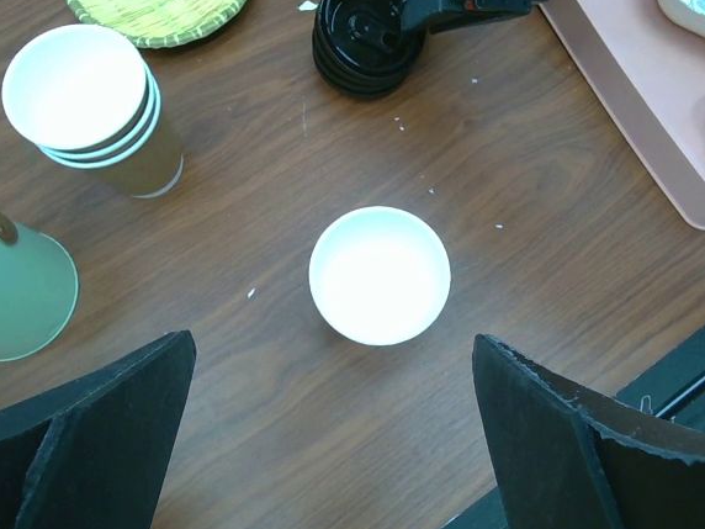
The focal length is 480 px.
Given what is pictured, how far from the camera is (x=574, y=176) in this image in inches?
16.43

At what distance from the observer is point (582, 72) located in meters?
0.441

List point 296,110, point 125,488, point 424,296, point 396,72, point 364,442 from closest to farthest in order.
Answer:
1. point 125,488
2. point 424,296
3. point 364,442
4. point 396,72
5. point 296,110

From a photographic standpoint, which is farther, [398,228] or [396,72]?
[396,72]

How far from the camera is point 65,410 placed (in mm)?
86

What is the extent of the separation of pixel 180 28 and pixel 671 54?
44.6cm

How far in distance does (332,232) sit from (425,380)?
14.7 cm

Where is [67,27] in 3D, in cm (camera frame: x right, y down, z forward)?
(-18.4, -15.3, 30.9)

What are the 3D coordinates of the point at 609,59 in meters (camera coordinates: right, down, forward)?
(0.222, -0.177, 0.409)

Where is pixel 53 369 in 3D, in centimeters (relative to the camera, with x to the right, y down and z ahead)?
(-23.1, 8.1, 37.1)

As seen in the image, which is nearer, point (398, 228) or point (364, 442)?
point (398, 228)

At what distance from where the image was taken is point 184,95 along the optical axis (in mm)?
429

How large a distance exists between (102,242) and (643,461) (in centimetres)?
41.5

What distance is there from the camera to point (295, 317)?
1.259 feet

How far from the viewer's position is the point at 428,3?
1.129 ft

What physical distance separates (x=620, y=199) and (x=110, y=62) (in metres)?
0.409

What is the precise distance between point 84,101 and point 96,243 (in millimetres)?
136

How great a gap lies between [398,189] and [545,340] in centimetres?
17.3

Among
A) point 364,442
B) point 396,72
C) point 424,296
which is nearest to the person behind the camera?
point 424,296

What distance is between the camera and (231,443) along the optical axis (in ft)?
1.182

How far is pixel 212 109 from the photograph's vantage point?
0.426 m

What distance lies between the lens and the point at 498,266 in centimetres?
39.6

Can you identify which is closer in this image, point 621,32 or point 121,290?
point 121,290
